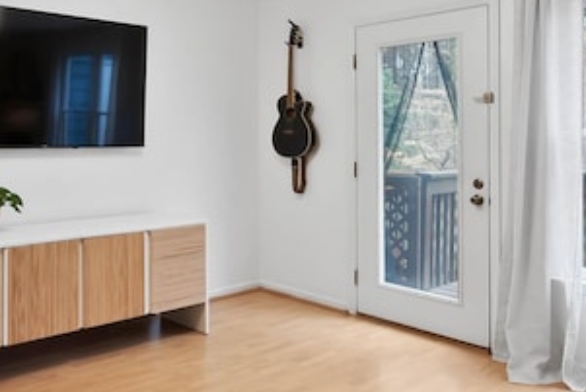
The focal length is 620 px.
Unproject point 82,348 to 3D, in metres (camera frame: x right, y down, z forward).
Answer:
(-1.31, 0.94, 3.81)

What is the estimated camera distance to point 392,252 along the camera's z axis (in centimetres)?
451

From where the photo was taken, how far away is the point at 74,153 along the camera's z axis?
399 cm

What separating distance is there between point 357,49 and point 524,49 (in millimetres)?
1266

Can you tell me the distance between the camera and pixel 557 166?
11.7 ft

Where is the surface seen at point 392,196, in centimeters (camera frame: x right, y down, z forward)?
(66, -1, 449)

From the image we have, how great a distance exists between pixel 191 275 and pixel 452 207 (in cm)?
173

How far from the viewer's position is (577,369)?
359 cm

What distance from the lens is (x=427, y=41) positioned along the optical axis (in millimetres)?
4177

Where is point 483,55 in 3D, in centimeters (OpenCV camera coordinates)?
(114, -86, 394)

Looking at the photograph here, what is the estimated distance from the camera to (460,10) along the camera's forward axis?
3994mm

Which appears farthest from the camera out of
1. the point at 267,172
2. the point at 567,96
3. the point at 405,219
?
the point at 267,172

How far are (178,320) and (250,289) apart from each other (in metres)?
1.03

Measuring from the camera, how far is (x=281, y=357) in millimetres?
3772

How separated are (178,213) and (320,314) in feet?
4.15

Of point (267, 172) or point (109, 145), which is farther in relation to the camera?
point (267, 172)

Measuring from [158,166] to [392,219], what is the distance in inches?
66.9

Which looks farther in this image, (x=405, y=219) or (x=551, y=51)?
(x=405, y=219)

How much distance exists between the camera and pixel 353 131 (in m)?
4.63

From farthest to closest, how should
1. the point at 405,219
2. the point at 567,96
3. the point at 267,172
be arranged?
the point at 267,172 → the point at 405,219 → the point at 567,96

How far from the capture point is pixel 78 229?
3563 millimetres

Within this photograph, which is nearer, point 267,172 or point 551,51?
point 551,51

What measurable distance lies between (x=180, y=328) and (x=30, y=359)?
1041mm
